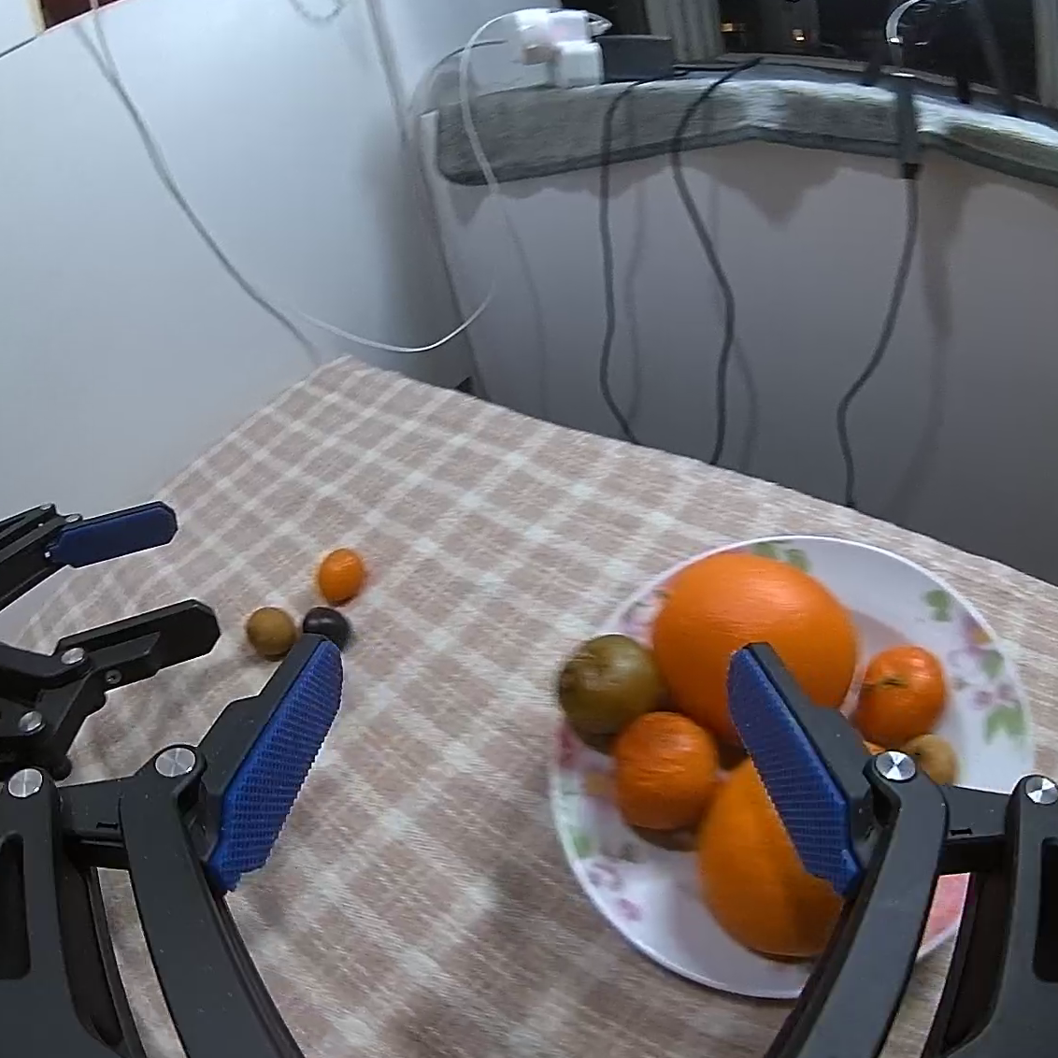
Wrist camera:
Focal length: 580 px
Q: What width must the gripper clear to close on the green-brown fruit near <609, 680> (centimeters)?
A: about 3.4 cm
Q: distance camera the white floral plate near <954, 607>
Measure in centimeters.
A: about 18.3 cm
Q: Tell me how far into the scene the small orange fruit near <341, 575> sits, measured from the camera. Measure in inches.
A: about 11.3 in
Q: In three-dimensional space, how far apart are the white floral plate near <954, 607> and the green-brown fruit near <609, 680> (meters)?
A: about 0.147 m
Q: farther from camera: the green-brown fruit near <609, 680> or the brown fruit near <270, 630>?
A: the brown fruit
